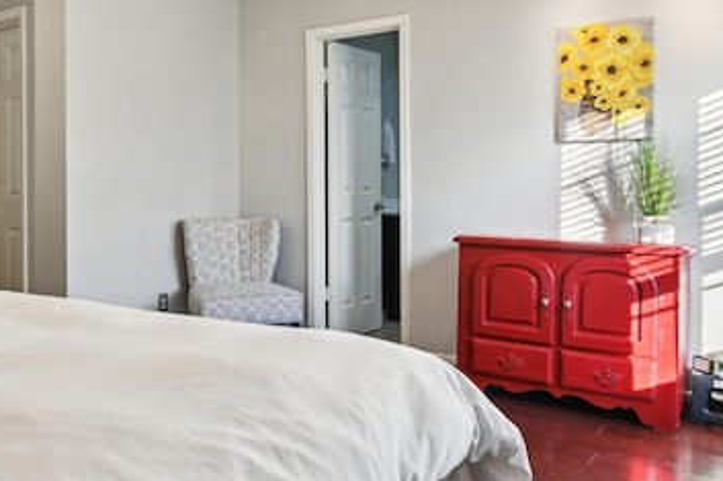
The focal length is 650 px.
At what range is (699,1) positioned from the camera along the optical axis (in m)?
3.35

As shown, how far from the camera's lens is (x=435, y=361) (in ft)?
4.99

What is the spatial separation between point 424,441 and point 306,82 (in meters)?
3.48

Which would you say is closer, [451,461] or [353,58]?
[451,461]

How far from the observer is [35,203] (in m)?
3.58

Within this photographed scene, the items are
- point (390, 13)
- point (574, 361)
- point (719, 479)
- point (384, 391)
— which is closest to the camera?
point (384, 391)

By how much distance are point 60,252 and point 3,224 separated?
2.27 feet

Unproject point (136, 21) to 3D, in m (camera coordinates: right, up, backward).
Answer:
(-1.40, 1.36, -3.83)

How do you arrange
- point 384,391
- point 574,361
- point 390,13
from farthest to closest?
point 390,13, point 574,361, point 384,391

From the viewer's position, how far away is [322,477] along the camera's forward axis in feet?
3.37

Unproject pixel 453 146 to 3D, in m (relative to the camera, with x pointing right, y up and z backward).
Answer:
(0.54, 0.57, -3.96)

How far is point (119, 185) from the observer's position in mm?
3786

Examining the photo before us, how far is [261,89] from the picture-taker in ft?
15.1

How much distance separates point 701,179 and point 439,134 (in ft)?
4.48

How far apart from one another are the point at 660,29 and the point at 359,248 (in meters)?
2.40

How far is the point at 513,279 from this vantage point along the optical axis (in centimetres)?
350

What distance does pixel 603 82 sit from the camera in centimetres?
355

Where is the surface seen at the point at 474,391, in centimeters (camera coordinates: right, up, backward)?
(25, -34, -154)

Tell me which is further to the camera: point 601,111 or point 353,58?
point 353,58

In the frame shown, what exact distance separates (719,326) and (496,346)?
1.04m

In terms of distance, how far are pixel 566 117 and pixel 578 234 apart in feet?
2.07

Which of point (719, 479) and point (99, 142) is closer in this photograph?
point (719, 479)

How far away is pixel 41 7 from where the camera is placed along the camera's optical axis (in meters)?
3.47
